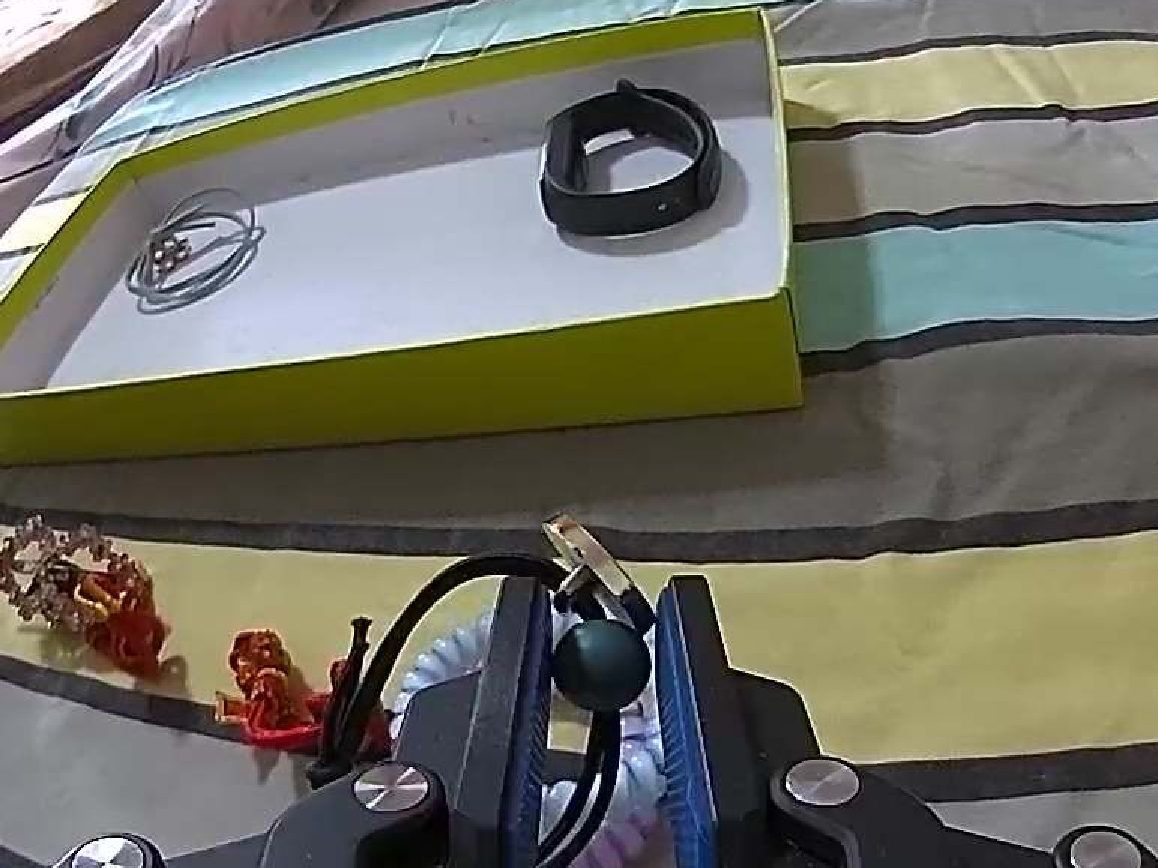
Query: Any idea how wide the black wristband at pixel column 663, row 116 is?
Result: 5.3 centimeters
Query: How far is the black wristband at pixel column 663, row 116 from where the picture was taken?
Result: 28.8 centimeters
